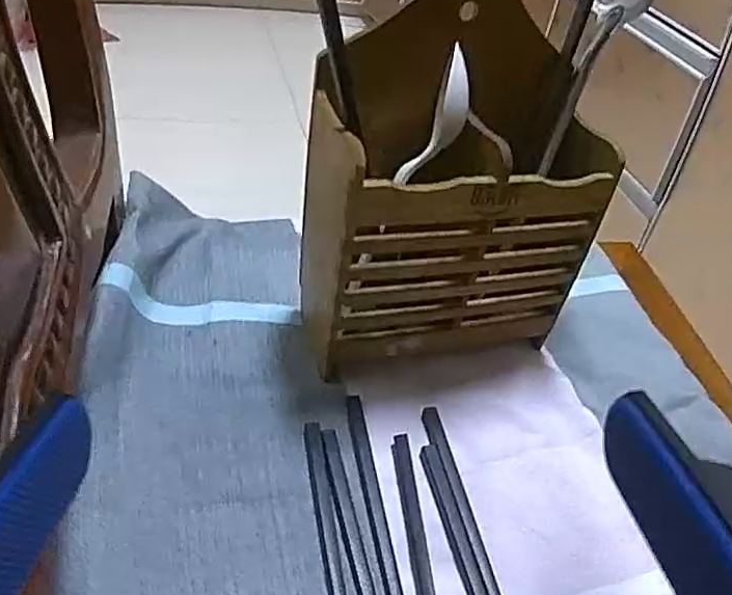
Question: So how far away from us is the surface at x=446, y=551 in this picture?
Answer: 276mm

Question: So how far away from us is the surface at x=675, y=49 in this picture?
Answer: 771mm

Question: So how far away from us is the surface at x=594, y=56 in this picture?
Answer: 313mm

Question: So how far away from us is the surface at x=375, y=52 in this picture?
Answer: 280mm

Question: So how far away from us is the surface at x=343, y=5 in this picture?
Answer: 2107mm

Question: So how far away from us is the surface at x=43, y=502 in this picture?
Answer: 93mm

